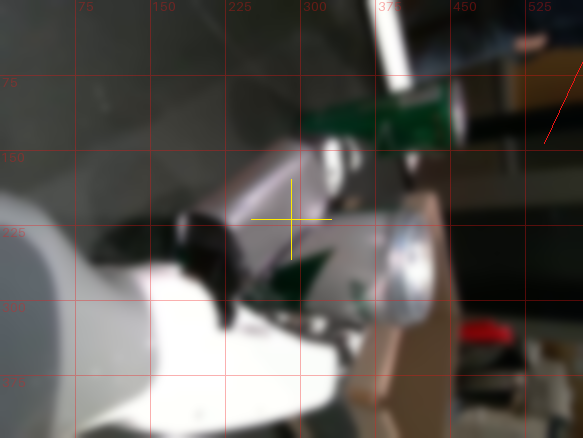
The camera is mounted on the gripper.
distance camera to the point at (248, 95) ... 25.8cm
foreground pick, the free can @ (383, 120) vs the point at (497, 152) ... the free can @ (383, 120)
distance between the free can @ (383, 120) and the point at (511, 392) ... 116.2cm
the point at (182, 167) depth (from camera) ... 20.3cm
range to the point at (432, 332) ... 43.1cm
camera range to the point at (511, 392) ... 107.0cm
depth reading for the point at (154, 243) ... 18.4cm
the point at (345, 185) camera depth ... 38.7cm
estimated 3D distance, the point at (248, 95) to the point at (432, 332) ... 34.7cm
